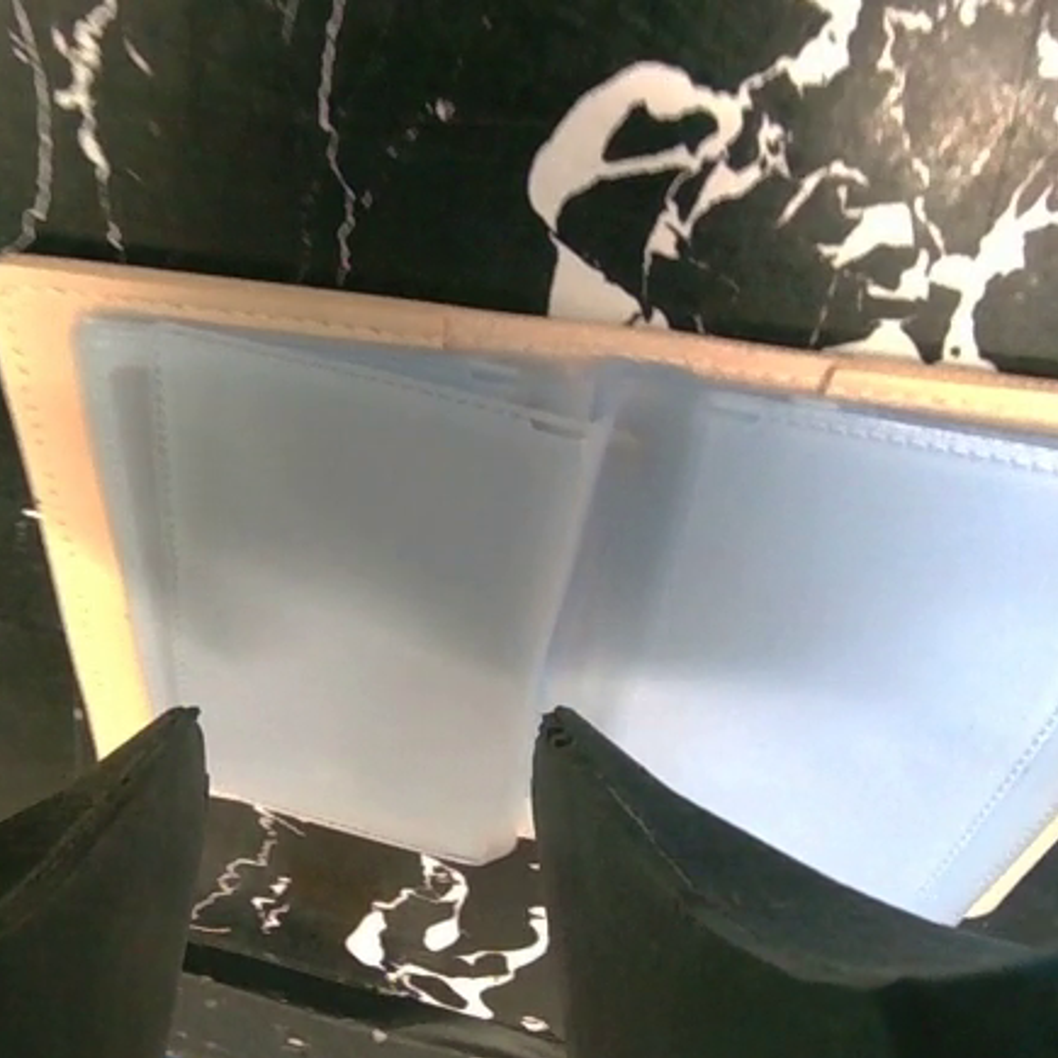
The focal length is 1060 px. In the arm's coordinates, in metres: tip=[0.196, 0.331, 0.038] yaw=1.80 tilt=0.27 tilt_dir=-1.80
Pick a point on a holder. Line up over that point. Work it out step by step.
Holder: pixel (611, 584)
Going straight down, the gripper lands at: (393, 643)
Offset right in the picture ≈ 0.031 m
Offset up in the picture ≈ 0.018 m
Picture right, in the arm's axes = (cos(yaw), sin(yaw)) = (cos(1.80), sin(1.80)) = (-0.227, 0.974)
Picture up, in the arm's axes = (-sin(yaw), cos(yaw)) = (-0.974, -0.227)
Move = offset right × picture right + offset up × picture up = 0.031 × (-0.227, 0.974) + 0.018 × (-0.974, -0.227) = (-0.025, 0.026) m
Goal = tip + move = (0.196, 0.331) + (-0.025, 0.026) = (0.171, 0.357) m
Distance to move = √((-0.025)² + 0.026²) = 0.036 m
Lined up to begin with (within 0.02 m)? 0.036 ≥ 0.02, so no
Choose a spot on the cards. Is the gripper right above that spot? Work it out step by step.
Cards: pixel (927, 633)
Going straight down, the gripper lands at: (393, 643)
Offset right in the picture ≈ 0.071 m
Offset up in the picture ≈ 0.019 m
Picture right, in the arm's axes = (cos(yaw), sin(yaw)) = (cos(1.80), sin(1.80)) = (-0.227, 0.974)
Picture up, in the arm's axes = (-sin(yaw), cos(yaw)) = (-0.974, -0.227)
Move = offset right × picture right + offset up × picture up = 0.071 × (-0.227, 0.974) + 0.019 × (-0.974, -0.227) = (-0.035, 0.065) m
Goal = tip + move = (0.196, 0.331) + (-0.035, 0.065) = (0.161, 0.396) m
Distance to move = √((-0.035)² + 0.065²) = 0.074 m
Lined up (within 0.02 m)? 0.074 ≥ 0.02, so no
